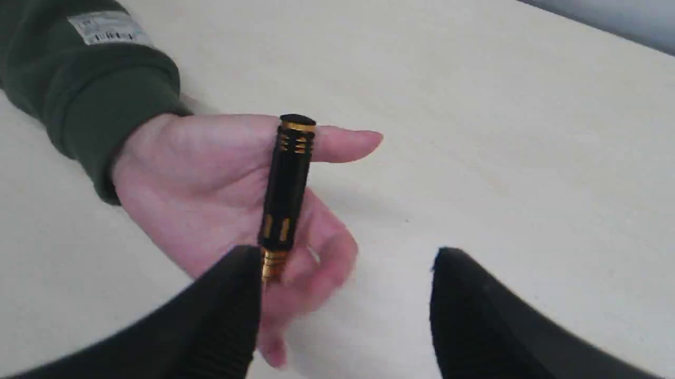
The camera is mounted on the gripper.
the depth at the screwdriver @ (287, 190)?
A: 10 cm
B: 21 cm
=> B
what length is the screwdriver @ (287, 190)
A: 25 cm
B: 4 cm
C: 8 cm
D: 14 cm
=> C
